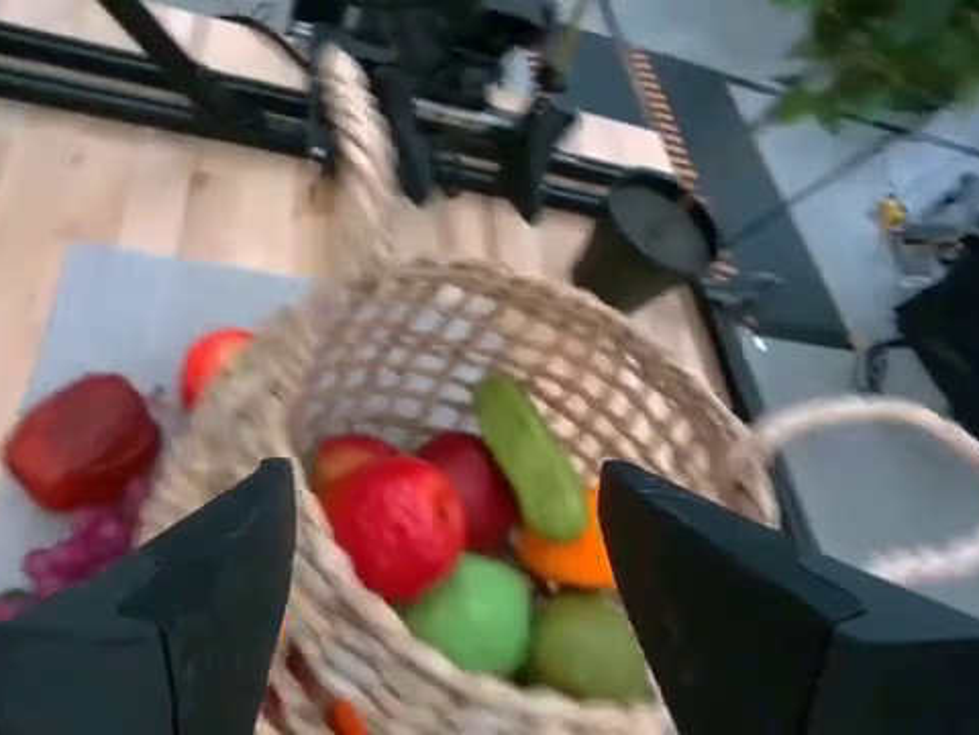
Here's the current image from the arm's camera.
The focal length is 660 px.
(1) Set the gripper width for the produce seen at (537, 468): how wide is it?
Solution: About 4 cm, judging by the image.
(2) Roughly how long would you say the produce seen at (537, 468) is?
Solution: 12 cm, roughly.
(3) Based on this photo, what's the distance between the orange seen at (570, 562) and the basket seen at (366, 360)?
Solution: Looks like 18 cm.
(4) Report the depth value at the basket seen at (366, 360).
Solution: Somewhere near 43 cm.
